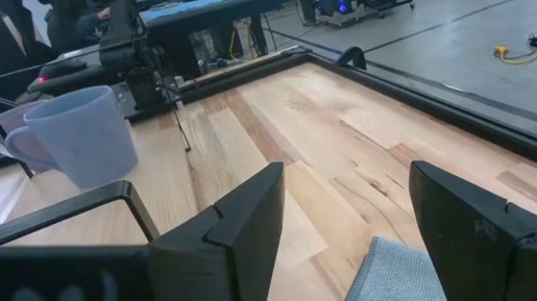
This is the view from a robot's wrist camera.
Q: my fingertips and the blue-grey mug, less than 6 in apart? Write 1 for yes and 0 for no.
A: 0
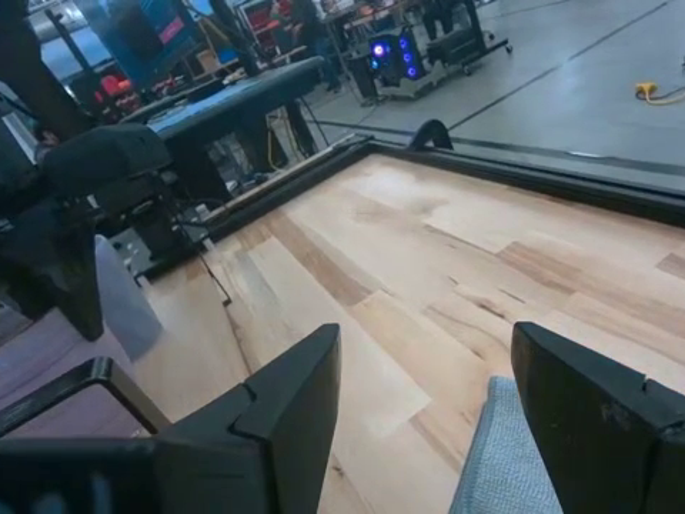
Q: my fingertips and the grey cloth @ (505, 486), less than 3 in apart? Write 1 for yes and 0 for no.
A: 0
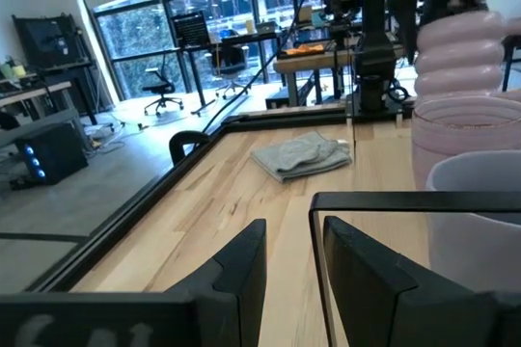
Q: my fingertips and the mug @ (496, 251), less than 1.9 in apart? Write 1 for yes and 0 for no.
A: 0
